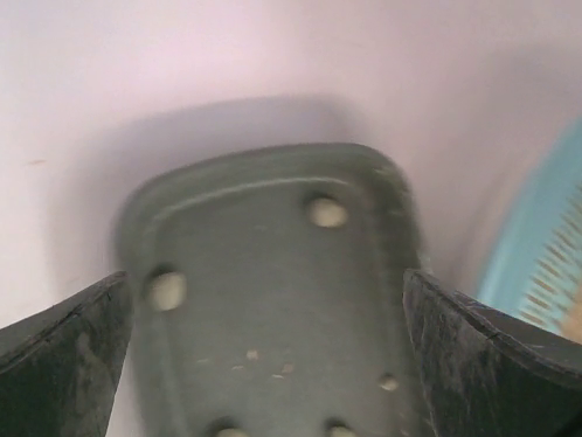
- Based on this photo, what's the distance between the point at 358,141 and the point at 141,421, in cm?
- ~33.2 centimetres
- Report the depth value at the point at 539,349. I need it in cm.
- Close to 8.4 centimetres.
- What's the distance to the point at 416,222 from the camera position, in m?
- About 0.401 metres from the camera.
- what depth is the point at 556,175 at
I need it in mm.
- The depth is 389 millimetres.
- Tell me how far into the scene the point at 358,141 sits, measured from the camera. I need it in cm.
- Maybe 45.9 centimetres.
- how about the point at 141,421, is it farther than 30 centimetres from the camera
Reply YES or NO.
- YES
